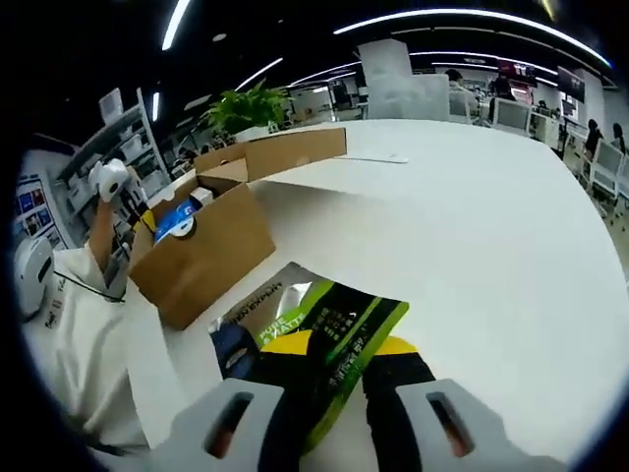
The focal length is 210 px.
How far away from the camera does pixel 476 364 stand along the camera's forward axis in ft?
0.428

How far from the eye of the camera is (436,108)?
30.32 inches
